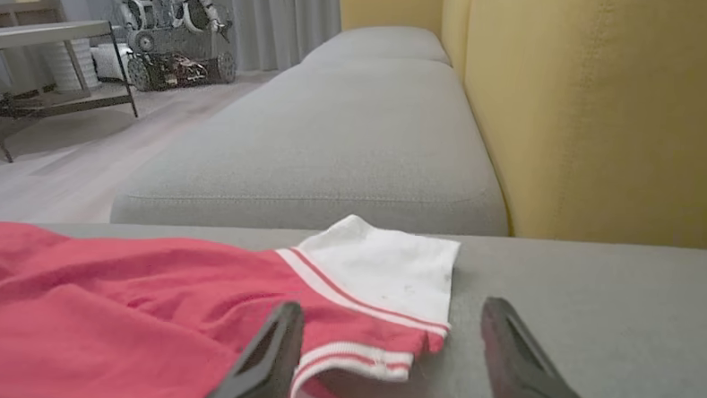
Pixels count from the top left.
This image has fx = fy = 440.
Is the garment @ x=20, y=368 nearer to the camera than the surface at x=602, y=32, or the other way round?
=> Looks like the garment @ x=20, y=368.
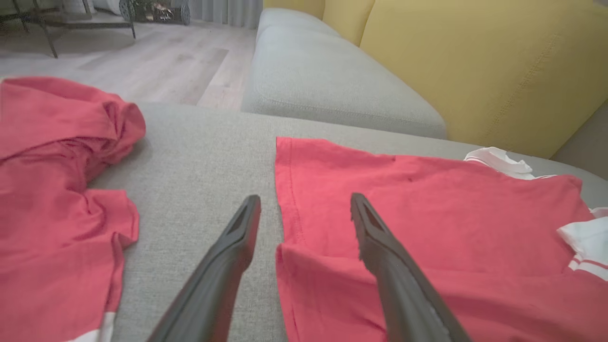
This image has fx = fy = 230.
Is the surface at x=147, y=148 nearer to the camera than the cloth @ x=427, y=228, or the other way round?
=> Looks like the cloth @ x=427, y=228.
